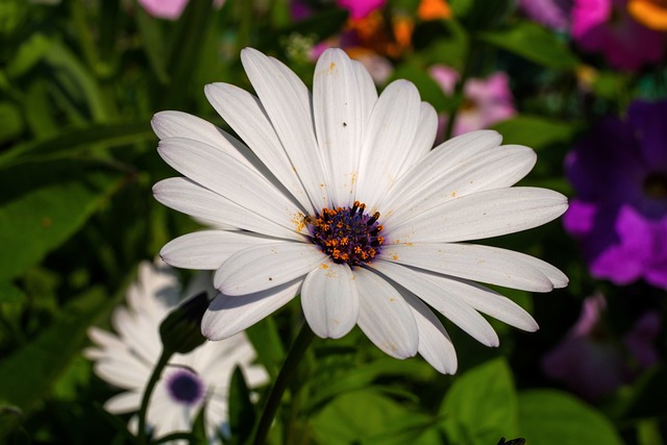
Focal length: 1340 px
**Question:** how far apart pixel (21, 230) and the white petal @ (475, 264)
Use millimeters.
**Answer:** 139

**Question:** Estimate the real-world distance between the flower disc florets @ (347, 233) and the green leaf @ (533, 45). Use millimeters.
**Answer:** 139

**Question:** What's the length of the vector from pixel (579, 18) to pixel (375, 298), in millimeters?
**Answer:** 210

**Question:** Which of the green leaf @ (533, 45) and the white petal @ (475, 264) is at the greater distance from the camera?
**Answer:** green leaf

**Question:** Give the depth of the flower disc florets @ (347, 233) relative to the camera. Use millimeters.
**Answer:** 224

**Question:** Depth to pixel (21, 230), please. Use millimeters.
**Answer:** 310

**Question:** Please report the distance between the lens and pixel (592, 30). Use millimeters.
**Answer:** 389

